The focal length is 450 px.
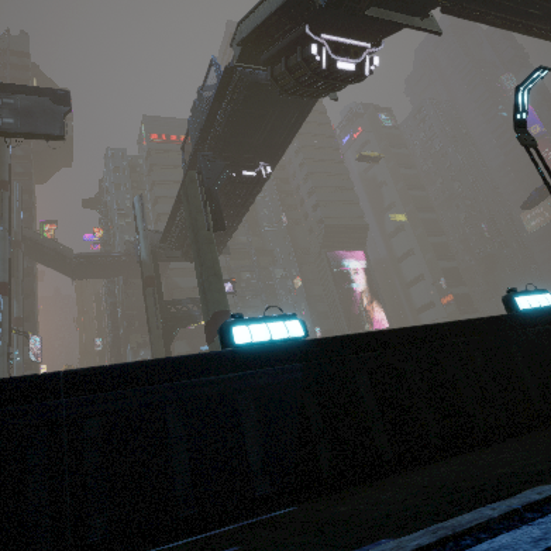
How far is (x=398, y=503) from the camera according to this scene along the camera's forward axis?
156 inches

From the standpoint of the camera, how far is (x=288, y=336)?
21.3 feet

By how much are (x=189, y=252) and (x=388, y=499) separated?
104 feet

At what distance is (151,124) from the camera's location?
236 feet

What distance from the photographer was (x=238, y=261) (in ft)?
243

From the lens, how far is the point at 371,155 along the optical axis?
65.6 m

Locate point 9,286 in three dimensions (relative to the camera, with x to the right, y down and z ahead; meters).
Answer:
(-20.00, 0.77, 33.03)

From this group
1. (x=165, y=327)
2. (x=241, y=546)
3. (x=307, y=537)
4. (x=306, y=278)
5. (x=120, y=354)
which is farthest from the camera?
(x=306, y=278)

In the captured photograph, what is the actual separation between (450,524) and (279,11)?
1811 cm

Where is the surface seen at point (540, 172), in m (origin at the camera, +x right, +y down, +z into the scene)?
(5.70, -2.25, 9.89)

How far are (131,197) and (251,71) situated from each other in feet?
161

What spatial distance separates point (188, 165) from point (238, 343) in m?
23.5

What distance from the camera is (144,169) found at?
234ft

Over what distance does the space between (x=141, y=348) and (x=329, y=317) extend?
3177 cm

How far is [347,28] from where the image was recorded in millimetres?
17805

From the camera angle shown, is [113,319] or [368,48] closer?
[368,48]

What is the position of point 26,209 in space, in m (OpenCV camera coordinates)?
(-34.41, -9.22, 60.32)

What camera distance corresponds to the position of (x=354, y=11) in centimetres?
1514

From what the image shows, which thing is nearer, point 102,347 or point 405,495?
point 405,495

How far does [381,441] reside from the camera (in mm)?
6271

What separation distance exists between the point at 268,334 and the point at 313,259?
2880 inches

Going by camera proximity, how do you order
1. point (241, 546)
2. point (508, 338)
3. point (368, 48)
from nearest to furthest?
point (241, 546) < point (508, 338) < point (368, 48)

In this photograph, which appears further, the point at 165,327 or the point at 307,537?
the point at 165,327
